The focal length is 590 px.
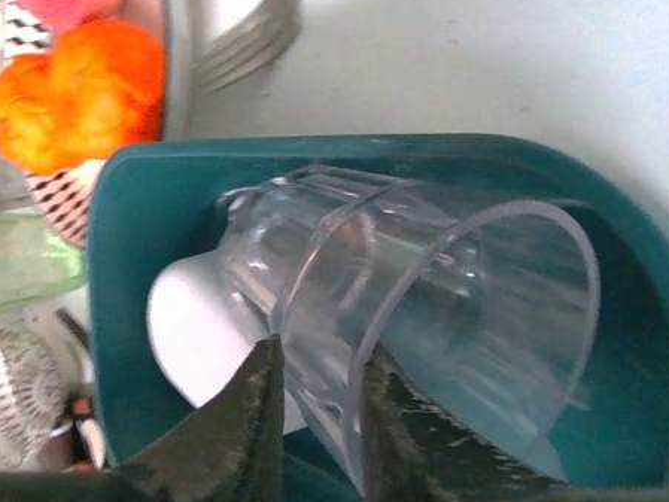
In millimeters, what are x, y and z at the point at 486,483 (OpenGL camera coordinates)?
(17, -27, -68)

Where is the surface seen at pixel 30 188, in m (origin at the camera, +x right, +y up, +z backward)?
(-0.200, 0.041, -0.368)

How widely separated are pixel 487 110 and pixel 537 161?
72 millimetres

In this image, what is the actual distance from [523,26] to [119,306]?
0.670ft

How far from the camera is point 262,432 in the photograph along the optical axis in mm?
88

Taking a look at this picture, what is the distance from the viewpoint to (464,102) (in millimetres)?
195

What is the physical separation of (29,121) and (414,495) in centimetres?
31.5

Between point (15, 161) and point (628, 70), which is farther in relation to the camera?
point (15, 161)

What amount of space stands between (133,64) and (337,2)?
103 millimetres

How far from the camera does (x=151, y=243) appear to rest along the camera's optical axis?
0.272 metres

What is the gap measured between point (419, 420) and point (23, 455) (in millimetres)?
433

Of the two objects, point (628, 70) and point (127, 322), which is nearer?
point (628, 70)

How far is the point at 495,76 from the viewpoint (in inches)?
7.38

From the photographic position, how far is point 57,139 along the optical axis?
11.43 inches

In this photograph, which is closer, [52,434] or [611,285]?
[611,285]

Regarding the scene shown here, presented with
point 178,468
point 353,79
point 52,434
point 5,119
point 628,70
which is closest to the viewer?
point 178,468

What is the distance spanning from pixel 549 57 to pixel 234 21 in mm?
150

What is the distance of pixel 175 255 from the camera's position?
0.282 metres

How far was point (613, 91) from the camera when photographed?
165mm

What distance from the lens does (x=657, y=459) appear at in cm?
16.8

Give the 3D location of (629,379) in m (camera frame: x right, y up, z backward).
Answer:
(0.082, -0.036, -0.169)

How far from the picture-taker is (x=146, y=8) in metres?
0.301

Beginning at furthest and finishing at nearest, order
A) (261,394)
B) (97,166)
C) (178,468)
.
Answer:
(97,166)
(261,394)
(178,468)
